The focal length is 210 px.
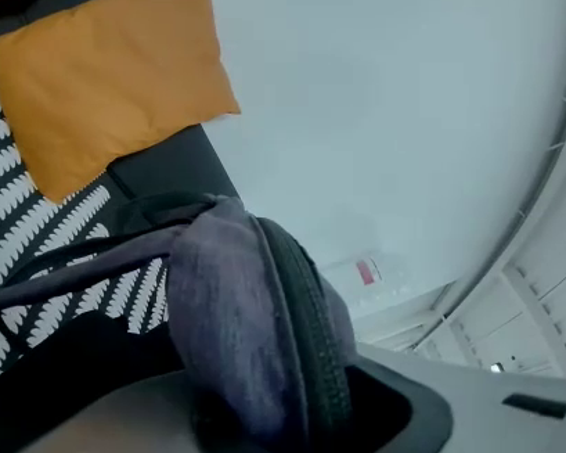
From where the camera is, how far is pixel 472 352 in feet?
7.672

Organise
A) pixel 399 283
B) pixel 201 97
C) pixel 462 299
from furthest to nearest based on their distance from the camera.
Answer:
pixel 462 299
pixel 399 283
pixel 201 97

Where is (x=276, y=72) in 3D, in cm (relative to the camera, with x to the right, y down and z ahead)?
(-3.1, -45.6, 55.0)

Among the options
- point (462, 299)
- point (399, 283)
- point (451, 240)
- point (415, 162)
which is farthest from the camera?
point (462, 299)

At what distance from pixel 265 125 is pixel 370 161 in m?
0.440

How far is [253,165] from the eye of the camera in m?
0.751

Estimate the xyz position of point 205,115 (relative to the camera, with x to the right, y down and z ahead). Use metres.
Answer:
(-0.198, -0.276, 0.487)

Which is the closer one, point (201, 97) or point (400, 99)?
point (201, 97)

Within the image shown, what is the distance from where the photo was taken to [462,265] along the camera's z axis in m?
1.665

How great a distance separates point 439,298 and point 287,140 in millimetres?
3555

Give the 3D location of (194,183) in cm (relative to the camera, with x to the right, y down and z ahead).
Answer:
(-29.3, -14.2, 67.2)

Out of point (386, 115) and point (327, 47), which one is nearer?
point (327, 47)

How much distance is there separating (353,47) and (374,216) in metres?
0.760

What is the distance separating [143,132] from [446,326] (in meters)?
4.569

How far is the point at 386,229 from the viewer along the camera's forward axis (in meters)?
1.093

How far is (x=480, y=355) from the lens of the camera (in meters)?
2.138

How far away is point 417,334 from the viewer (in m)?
3.586

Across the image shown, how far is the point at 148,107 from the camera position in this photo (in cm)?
38.0

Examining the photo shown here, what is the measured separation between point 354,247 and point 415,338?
14.540 ft

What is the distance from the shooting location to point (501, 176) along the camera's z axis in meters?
0.913

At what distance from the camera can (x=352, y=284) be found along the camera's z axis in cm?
102.7

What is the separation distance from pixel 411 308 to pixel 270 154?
10.760ft
